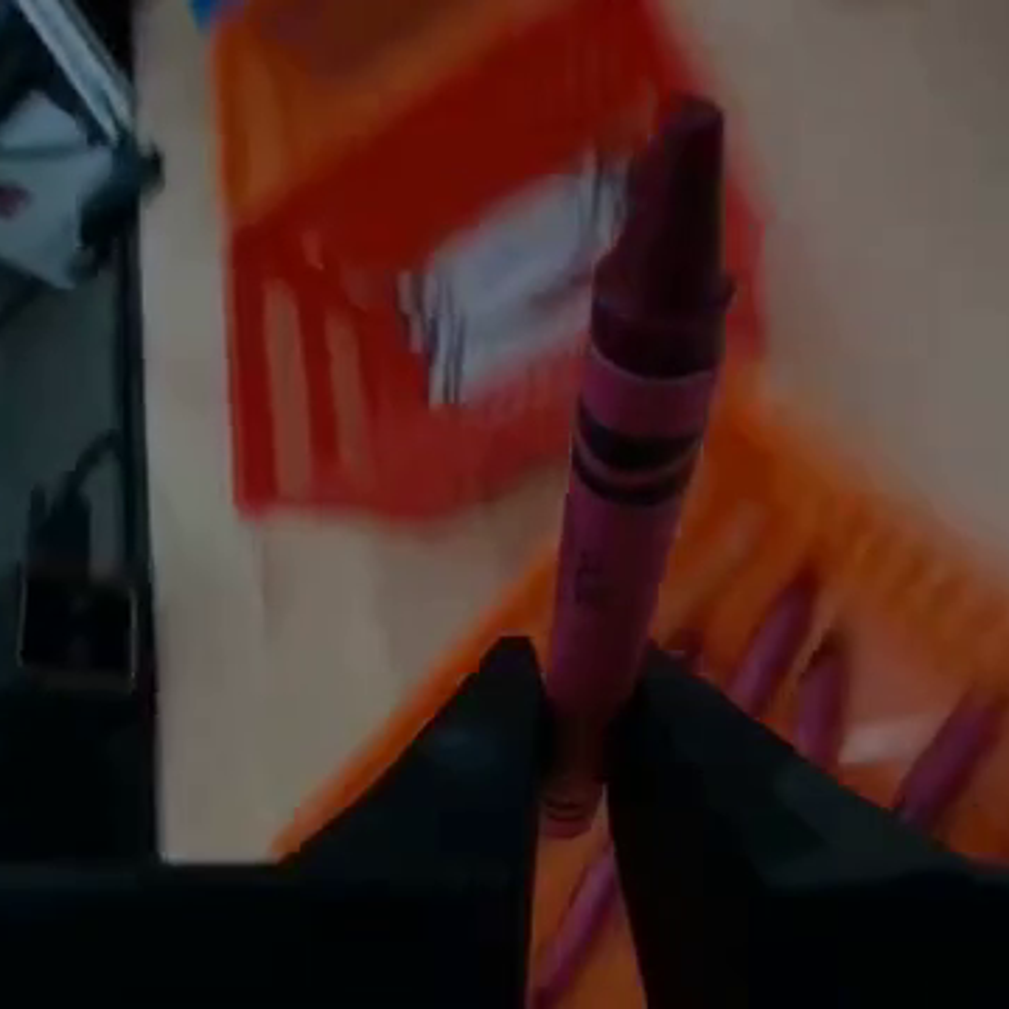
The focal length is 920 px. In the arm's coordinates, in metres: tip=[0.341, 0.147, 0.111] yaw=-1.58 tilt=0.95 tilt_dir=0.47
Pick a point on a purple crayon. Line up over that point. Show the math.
Purple crayon: at (634, 421)
Where the gripper would land: (822, 788)
Offset right in the picture ≈ 0.028 m, after correcting for the viewing angle (in raw pixels, the point is left of the landing spot)
Offset up in the picture ≈ 0.002 m
Picture right, in the arm's axes = (cos(yaw), sin(yaw)) = (cos(-1.58), sin(-1.58)) = (-0.009, -1.000)
Picture up, in the arm's axes = (-sin(yaw), cos(yaw)) = (1.000, -0.009)
Move = offset right * picture right + offset up * picture up = 0.028 * (-0.009, -1.000) + 0.002 * (1.000, -0.009) = (0.002, -0.028) m
Goal = tip + move = (0.341, 0.147) + (0.002, -0.028) = (0.343, 0.119) m
Distance to move = sqrt(0.002^2 + (-0.028)^2) = 0.028 m
Lined up before the move (within 0.02 m)? 0.028 >= 0.02, so no
